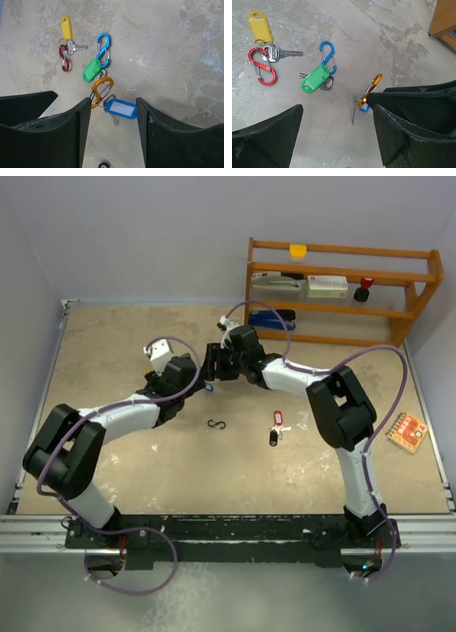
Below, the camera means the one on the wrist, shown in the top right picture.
Report the point-to-point distance between the keys located at (314, 79) and the point at (255, 67). Tell me briefly.
About 7.7 cm apart.
Which of the two, the point at (330, 113) or the point at (255, 67), is further from the camera? Answer in a sentence.
The farther one is the point at (330, 113).
What is the depth value of the keys located at (314, 79)? Tell me briefly.
Approximately 20.1 cm.
Who is nearer to the camera, the point at (324, 26) or the point at (255, 106)? Tell me briefly.
Looks like the point at (255, 106).
Please compute the straight-line distance between the point at (253, 79) and the point at (255, 106). Tell me briefly.
Around 3.5 cm, point to point.
Checking: how far is the point at (419, 25) from the point at (324, 26)? Tell me briefly.
About 20.9 cm.
